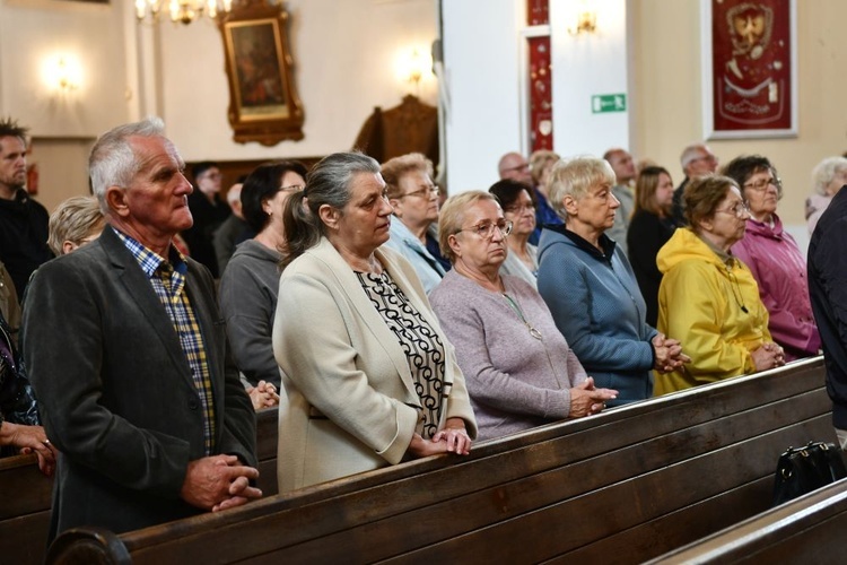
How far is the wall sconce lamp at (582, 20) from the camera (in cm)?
936.7
